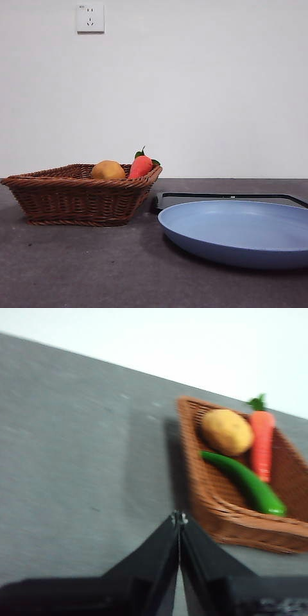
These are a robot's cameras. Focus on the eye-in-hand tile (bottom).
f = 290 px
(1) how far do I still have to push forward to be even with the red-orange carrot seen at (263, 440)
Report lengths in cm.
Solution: The axial distance from the jaws to the red-orange carrot seen at (263, 440) is 33.1cm.
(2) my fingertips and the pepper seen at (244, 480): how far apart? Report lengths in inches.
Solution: Right now, the pepper seen at (244, 480) is 10.4in from the gripper tips.
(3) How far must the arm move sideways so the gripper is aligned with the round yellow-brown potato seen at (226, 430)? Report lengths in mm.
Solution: The lateral offset of the round yellow-brown potato seen at (226, 430) from the gripper fingertips is 69mm right.
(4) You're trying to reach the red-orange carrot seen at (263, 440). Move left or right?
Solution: With the gripper as reference, the red-orange carrot seen at (263, 440) sits to the right.
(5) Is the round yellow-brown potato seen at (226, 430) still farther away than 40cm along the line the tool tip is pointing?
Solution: No.
